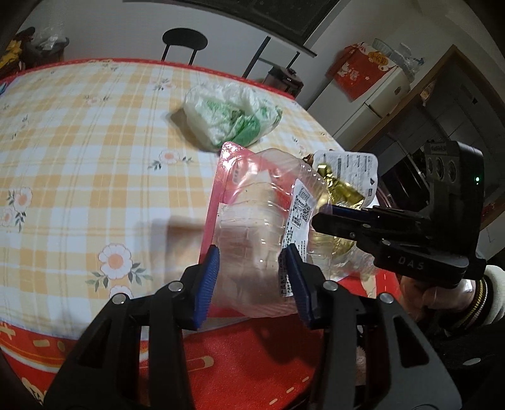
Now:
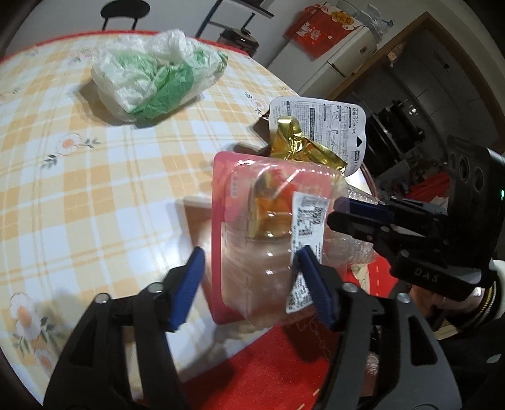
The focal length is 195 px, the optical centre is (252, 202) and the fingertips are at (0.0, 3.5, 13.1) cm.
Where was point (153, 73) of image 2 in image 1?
[230, 118]
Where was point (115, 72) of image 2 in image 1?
[207, 114]
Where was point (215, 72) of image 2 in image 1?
[273, 123]
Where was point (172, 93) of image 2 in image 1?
[245, 137]
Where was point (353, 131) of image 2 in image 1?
[368, 174]
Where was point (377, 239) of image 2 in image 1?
[360, 235]
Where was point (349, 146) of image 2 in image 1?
[364, 185]
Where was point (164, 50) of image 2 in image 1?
[238, 101]
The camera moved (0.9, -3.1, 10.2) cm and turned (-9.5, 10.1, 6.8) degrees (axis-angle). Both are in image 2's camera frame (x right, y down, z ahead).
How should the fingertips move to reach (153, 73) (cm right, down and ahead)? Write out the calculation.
Match in image 1: (230, 118)
Lens distortion: too large to triangulate
Depth by eye ≈ 15.6 cm
Right of the camera ≈ -10.8 cm
Down from the camera ≈ -14.0 cm
Offset = (right, down, depth) - fingertips = (-10.8, -14.0, 15.6) - (0.0, 3.5, 13.1) = (-10.8, -17.5, 2.5) cm
Between the fingers? no
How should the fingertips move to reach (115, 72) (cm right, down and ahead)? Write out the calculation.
Match in image 1: (207, 114)
Lens distortion: too large to triangulate
Depth by eye ≈ 12.8 cm
Right of the camera ≈ -14.1 cm
Down from the camera ≈ -13.3 cm
Offset = (right, down, depth) - fingertips = (-14.1, -13.3, 12.8) - (0.0, 3.5, 13.1) = (-14.1, -16.8, -0.3) cm
Between the fingers? no
